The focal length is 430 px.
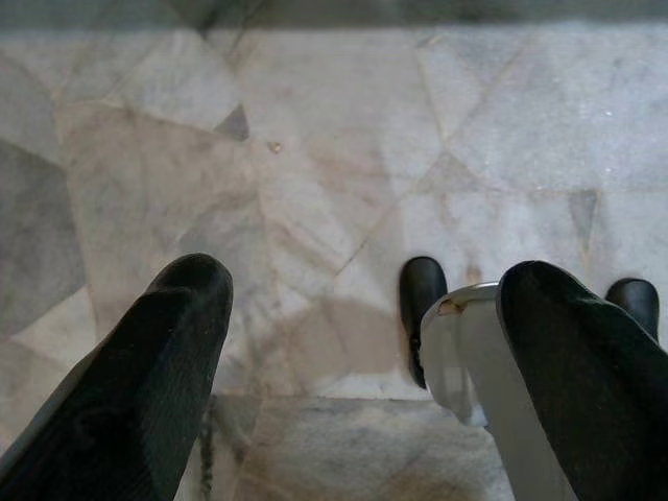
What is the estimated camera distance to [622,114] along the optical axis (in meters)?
0.599

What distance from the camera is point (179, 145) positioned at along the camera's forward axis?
0.675 metres

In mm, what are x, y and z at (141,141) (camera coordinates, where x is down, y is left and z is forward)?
(-176, 308, 681)

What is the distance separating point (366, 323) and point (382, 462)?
228 mm

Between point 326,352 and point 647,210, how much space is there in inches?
20.25

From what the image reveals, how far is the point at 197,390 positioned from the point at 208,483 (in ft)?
2.490

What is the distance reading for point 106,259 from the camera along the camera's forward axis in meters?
0.704

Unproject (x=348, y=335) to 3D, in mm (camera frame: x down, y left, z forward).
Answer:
(131, -21, 665)

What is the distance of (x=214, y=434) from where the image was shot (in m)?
0.706

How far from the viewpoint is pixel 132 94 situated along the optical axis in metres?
0.677

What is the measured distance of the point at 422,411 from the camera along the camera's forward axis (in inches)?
26.00

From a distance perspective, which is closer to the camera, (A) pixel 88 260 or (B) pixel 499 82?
(B) pixel 499 82

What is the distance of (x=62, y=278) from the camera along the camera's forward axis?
0.717 meters

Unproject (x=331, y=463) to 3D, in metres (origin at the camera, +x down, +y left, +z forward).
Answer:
(0.343, 0.005, 0.687)

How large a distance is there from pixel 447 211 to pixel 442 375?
1.101ft

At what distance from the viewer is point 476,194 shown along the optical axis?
0.629 metres

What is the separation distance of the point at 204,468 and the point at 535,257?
0.633m

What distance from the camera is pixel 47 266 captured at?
718 mm

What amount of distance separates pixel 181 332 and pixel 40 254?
0.800 meters
